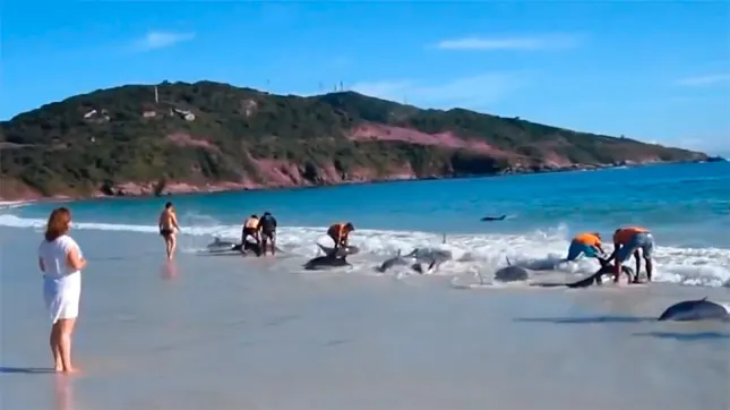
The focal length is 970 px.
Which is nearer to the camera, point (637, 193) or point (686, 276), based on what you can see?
point (686, 276)

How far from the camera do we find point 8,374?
29.1 feet

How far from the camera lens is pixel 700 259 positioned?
17.6 meters

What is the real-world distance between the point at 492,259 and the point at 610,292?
6.17 m

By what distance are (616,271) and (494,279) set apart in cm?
198

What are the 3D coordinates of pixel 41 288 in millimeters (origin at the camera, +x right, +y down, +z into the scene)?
(-5243, 1348, 15781)

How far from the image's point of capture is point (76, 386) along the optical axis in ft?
27.2

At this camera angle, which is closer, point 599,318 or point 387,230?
point 599,318

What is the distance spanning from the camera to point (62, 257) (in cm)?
839

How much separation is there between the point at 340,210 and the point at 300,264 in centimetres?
3832

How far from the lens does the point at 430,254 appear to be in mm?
17922

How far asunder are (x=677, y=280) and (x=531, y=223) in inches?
834

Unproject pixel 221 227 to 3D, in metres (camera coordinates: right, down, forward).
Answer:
(-5.74, 0.88, 38.91)

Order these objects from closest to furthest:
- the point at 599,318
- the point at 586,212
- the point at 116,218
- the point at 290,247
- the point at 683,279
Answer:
the point at 599,318
the point at 683,279
the point at 290,247
the point at 586,212
the point at 116,218

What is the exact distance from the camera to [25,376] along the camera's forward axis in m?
8.73

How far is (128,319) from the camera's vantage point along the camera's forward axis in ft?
39.7

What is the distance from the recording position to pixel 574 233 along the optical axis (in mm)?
29859

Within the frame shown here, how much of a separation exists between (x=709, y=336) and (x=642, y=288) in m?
3.98

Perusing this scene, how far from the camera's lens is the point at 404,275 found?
16.6 m

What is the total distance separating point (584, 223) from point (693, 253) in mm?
16547

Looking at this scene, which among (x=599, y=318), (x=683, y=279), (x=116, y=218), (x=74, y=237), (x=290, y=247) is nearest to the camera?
(x=599, y=318)

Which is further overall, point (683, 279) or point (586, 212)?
point (586, 212)

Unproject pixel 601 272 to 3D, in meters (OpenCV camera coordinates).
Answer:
(3.47, 0.99, 14.30)
